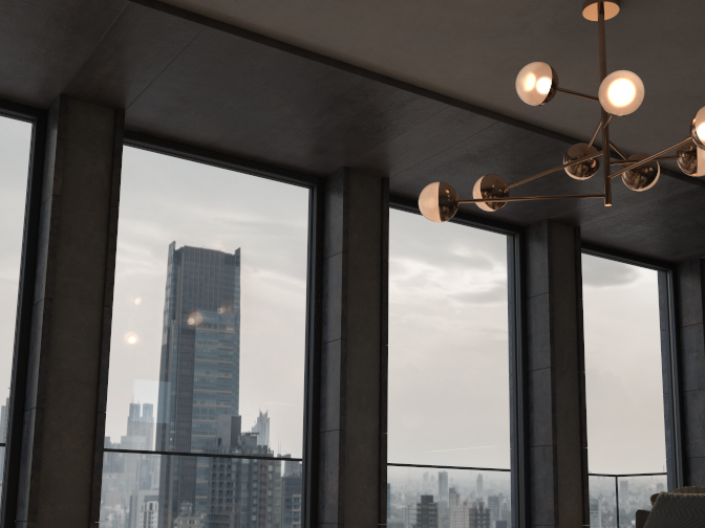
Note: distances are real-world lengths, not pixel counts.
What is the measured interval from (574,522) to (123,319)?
12.2 ft

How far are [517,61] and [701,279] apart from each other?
13.7ft

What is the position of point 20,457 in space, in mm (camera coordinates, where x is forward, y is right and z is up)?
(5083, -1833, -1068)

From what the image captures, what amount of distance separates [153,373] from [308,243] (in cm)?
148

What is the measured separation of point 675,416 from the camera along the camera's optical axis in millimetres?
8218

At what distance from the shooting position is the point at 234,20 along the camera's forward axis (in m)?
4.73

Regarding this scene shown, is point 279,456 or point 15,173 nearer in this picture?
point 15,173

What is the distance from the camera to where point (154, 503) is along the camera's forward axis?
5473 millimetres

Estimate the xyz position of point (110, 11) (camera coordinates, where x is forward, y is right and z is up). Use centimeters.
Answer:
(458, -115, 120)

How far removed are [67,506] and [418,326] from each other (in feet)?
9.54

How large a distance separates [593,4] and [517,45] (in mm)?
529

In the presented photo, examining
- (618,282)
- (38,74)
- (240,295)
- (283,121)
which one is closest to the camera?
(38,74)

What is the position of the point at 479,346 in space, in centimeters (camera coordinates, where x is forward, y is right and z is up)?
(713, 99, -64)

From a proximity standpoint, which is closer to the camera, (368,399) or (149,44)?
(149,44)

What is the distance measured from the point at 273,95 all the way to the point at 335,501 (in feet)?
8.32

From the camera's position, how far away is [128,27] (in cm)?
472

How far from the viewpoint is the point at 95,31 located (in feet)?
15.7

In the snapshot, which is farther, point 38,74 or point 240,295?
point 240,295

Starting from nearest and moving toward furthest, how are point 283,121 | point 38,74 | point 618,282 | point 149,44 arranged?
point 149,44 → point 38,74 → point 283,121 → point 618,282

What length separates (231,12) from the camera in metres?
4.66

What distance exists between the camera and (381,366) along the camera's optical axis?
6.24 meters

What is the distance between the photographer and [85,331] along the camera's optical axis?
522cm

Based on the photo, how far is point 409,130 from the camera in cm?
583
